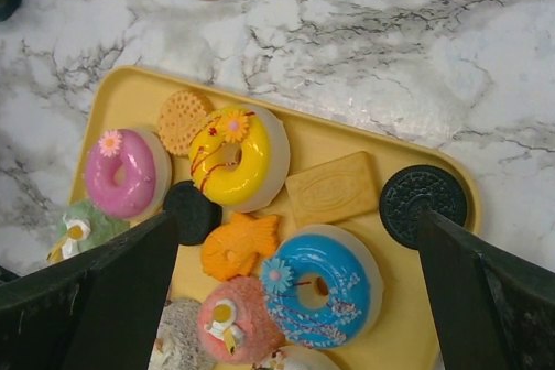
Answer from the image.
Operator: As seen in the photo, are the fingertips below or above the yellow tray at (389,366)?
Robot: Above
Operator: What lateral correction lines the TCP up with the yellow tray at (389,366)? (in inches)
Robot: Right by 1.9 in
